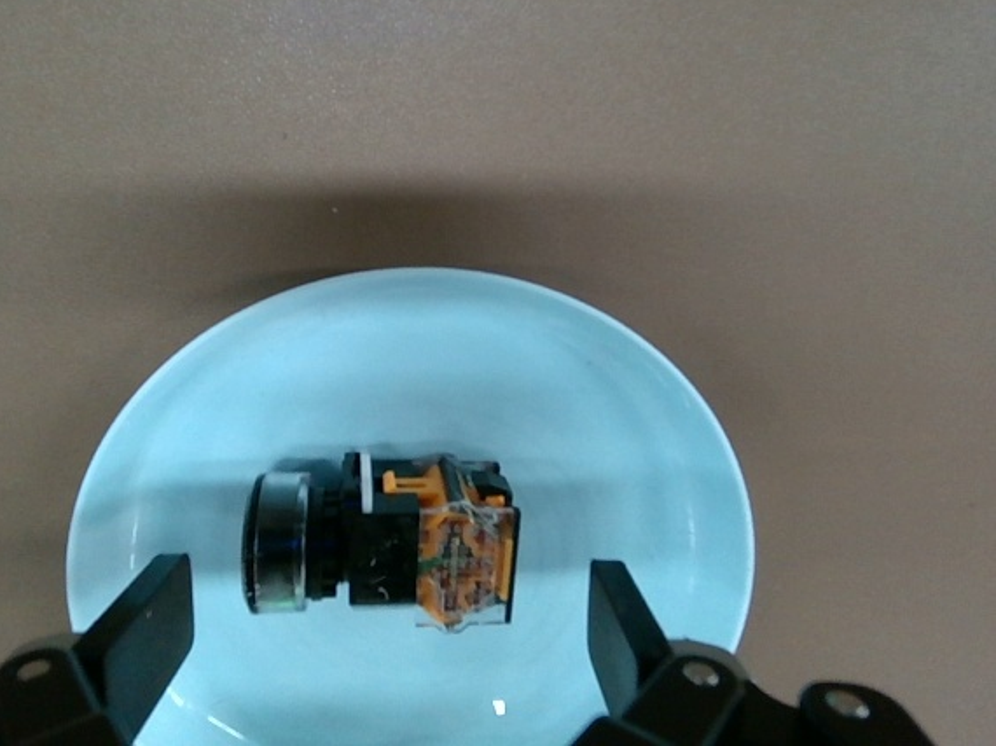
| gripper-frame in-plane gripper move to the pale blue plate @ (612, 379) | Right by 2.2 in, up by 1.7 in. |
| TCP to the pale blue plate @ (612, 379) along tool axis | 0.8 in. |
